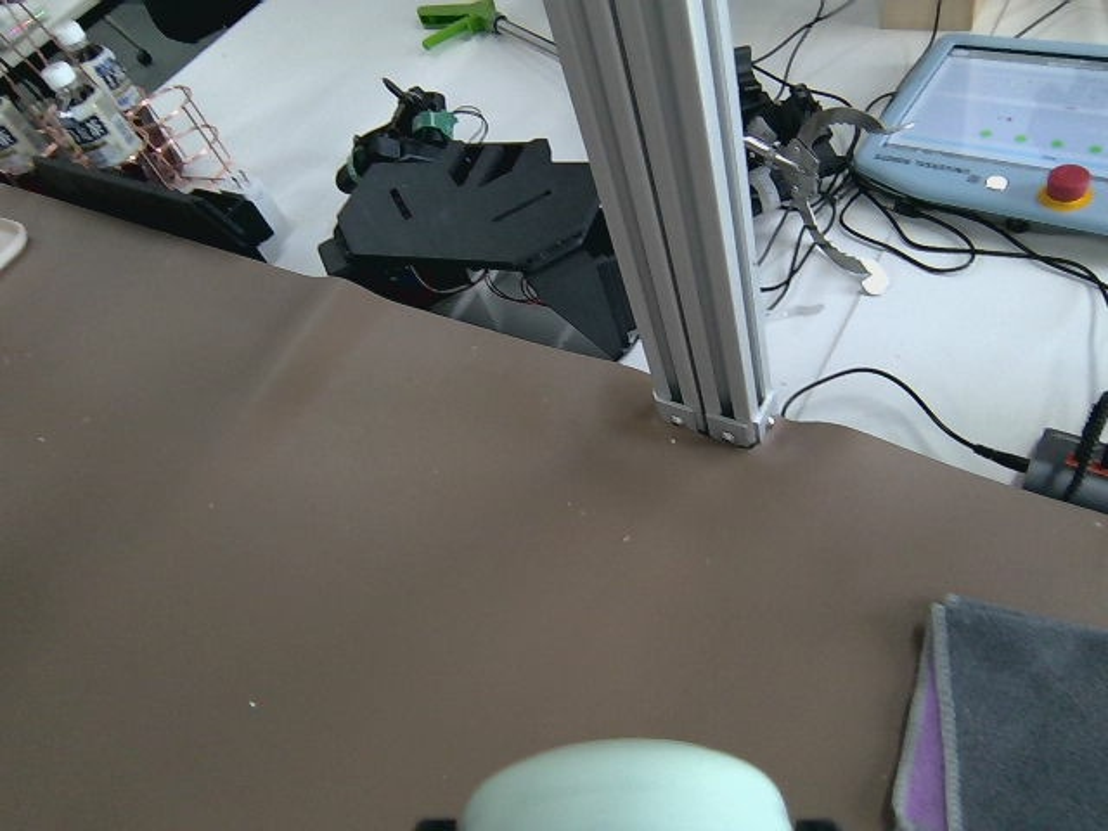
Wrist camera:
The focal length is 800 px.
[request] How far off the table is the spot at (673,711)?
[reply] Relative to the table, the height of the spot at (673,711) is 0.0 centimetres.
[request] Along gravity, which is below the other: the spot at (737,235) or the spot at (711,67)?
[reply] Of the spot at (737,235) and the spot at (711,67), the spot at (737,235) is lower.
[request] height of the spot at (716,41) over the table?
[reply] Relative to the table, the height of the spot at (716,41) is 24.8 centimetres.
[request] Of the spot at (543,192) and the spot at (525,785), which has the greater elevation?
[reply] The one that's higher is the spot at (525,785).
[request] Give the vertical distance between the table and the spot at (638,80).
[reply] Relative to the table, the height of the spot at (638,80) is 24.0 centimetres.
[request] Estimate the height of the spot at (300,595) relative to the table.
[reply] Relative to the table, the height of the spot at (300,595) is 0.0 centimetres.
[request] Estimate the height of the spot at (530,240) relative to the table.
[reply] Measured up from the table, the spot at (530,240) is at 1.9 centimetres.
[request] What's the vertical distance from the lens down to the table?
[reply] The camera is 41.0 centimetres above the table.
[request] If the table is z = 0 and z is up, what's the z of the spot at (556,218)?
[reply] Measured up from the table, the spot at (556,218) is at 1.9 centimetres.
